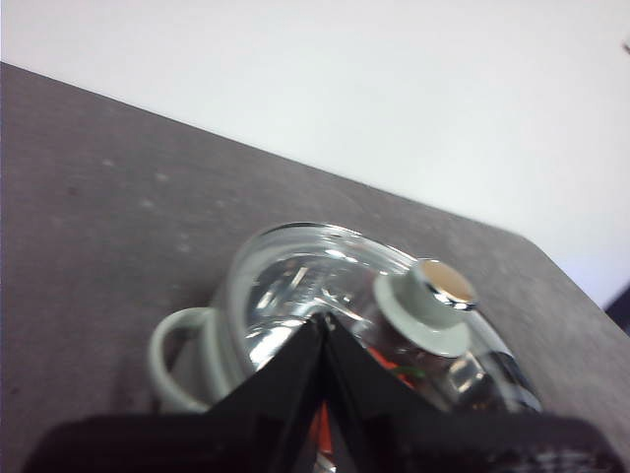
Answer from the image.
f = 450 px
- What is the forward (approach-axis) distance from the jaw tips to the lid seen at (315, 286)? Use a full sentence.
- Projected onto the approach axis, the distance from the fingertips to the lid seen at (315, 286) comes to 22.0 cm.
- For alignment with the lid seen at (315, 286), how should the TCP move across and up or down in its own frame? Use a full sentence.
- To center the lid seen at (315, 286) on the tool axis, the gripper moves 0.6 cm left and 9.7 cm down.
